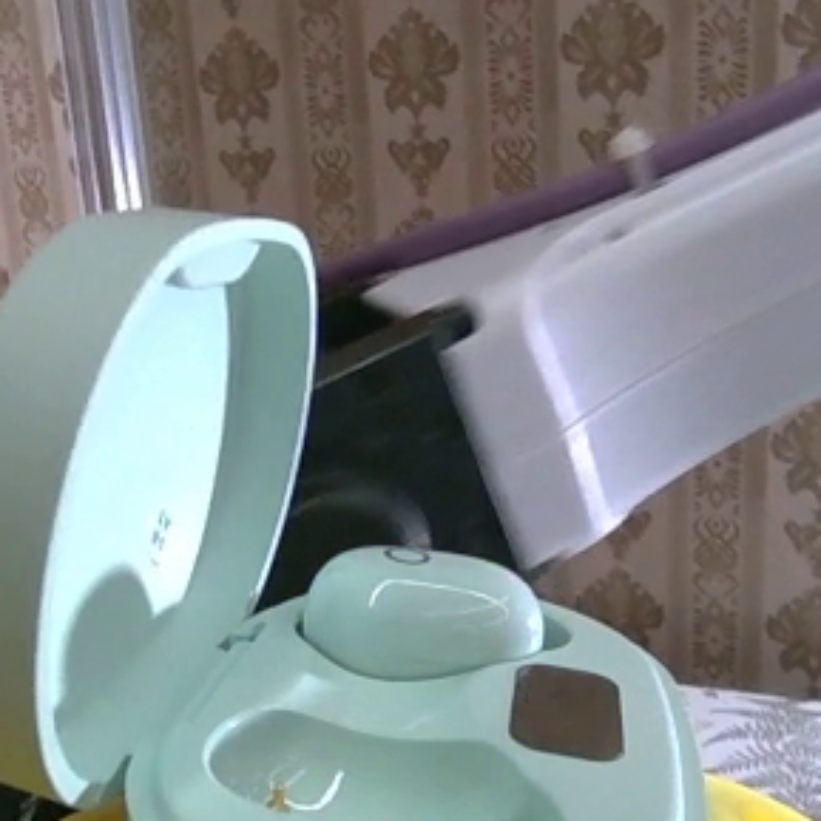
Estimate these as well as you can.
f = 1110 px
Q1. To give the lid at [98, 535] more sideways clearance from the empty socket at [296, 774], which way should the lid at [98, 535] be slid in the image, right or left? Return JSON.
A1. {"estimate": "left"}

Q2. If you covered the left half of this photo with your hand, would most of the lid at [98, 535] still be visible? Return JSON.
A2. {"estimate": "no"}

Q3. To crop the empty socket at [296, 774] out of the photo while keeping the lid at [98, 535], which edge should you trim from: bottom or top? Return JSON.
A3. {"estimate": "bottom"}

